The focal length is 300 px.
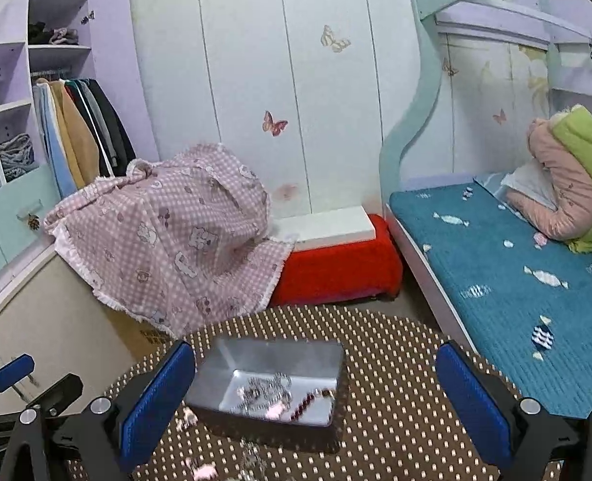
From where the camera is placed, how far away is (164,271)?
2.694 feet

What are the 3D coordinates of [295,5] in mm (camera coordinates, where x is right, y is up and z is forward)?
(-22, 1111, 1104)

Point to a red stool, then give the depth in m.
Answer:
(340,263), 1.302 m

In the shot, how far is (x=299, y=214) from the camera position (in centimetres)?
159.2

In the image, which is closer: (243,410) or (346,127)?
(243,410)

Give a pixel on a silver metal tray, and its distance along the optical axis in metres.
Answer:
(227, 371), 0.322 metres

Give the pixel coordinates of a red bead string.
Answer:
[306,403]

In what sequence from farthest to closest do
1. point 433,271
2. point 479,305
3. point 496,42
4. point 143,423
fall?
point 496,42 > point 433,271 > point 479,305 > point 143,423

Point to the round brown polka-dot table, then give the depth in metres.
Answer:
(389,478), 0.194 metres

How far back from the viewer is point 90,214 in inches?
32.27

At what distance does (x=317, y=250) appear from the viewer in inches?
51.32

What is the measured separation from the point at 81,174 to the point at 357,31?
4.435ft

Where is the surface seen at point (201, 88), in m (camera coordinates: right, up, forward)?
(-0.465, 0.746, 1.291)

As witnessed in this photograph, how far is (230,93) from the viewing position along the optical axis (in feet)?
4.296

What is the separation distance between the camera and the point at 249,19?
113.7 cm

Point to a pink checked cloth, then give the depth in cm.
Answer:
(179, 234), 88.1 cm

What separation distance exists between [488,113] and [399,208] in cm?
77.4

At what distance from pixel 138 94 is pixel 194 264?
96.6 centimetres

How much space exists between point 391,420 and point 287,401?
11.3 centimetres

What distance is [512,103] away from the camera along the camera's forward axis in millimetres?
1228

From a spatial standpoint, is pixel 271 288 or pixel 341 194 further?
pixel 341 194

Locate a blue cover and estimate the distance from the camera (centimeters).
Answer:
(559, 283), 67.9 centimeters

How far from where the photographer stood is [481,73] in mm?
1181
